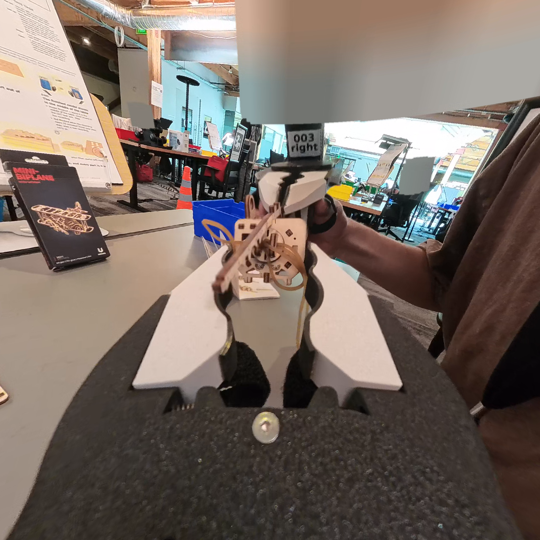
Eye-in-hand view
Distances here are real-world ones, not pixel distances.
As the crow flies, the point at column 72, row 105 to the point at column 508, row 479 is 0.858 meters.
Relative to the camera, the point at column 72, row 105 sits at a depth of 0.491 meters.
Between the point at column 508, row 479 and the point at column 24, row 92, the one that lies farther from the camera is the point at column 24, row 92.
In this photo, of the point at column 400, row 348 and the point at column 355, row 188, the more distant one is the point at column 355, row 188.
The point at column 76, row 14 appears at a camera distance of 4.781 meters.
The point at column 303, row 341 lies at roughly 0.077 meters from the camera.
